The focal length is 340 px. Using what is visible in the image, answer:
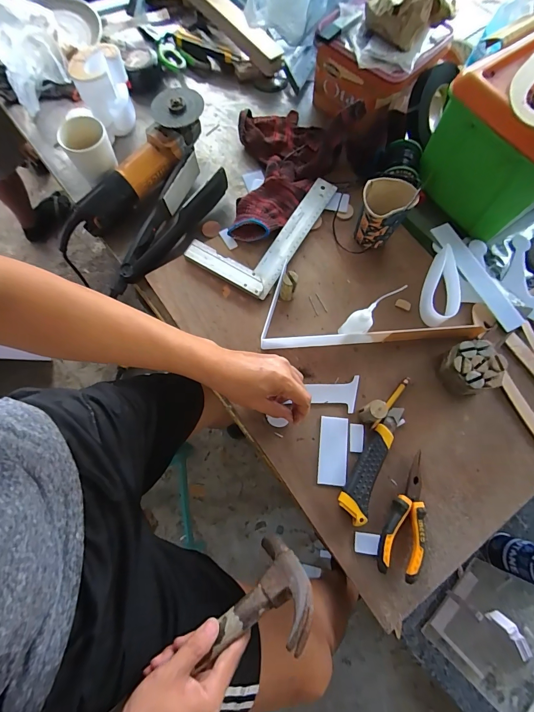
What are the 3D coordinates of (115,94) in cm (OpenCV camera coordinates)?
(-25.4, -43.9, 56.6)

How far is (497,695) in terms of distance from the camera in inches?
16.07

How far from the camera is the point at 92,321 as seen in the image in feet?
1.15

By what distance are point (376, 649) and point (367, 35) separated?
152.0 cm

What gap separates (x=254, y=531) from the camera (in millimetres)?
1116

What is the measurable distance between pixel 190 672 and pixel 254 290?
47.6 cm

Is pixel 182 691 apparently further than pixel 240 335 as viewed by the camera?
No

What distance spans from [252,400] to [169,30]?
82.2cm

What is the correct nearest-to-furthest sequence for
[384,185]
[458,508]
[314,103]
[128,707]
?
[128,707] < [458,508] < [384,185] < [314,103]

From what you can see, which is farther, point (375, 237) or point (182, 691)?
point (375, 237)

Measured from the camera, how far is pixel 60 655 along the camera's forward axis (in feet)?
1.14

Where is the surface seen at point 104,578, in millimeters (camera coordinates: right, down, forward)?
(-185, 254, 385)

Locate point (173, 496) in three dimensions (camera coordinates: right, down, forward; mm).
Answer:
(-317, 476, 1143)

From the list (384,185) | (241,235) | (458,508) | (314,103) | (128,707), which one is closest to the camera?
(128,707)

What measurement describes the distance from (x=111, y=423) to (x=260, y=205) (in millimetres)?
426

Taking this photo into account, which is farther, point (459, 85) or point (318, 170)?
point (318, 170)

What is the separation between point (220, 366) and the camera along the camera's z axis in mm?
407

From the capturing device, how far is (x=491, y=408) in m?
0.50

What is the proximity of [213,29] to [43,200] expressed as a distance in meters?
1.06

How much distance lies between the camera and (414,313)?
0.55 metres

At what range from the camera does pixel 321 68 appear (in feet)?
2.02

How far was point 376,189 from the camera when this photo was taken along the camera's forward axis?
512 mm

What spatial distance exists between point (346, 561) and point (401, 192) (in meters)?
0.52
